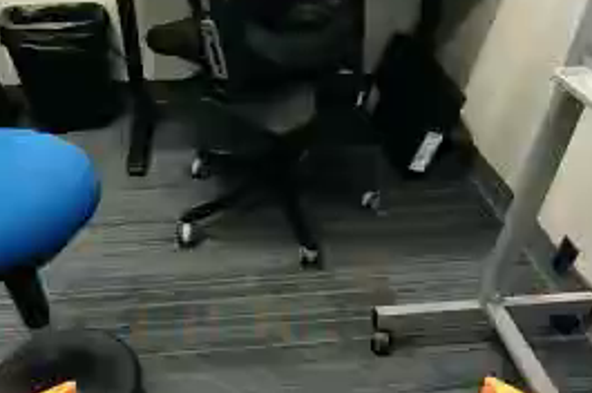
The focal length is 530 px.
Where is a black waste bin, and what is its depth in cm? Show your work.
Location: (59, 41)
Edges: (18, 72), (110, 58)
Size in pixels = sqrt((110 - 18)^2 + (72 - 58)^2) = 93 px
Physical size: about 33.4 cm
Distance from the camera = focal length * physical size / size in pixels = 530 * 33.4 / 93 = 190.3 cm
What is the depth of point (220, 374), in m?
1.235
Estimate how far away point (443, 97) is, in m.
1.766
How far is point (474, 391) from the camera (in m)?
1.208
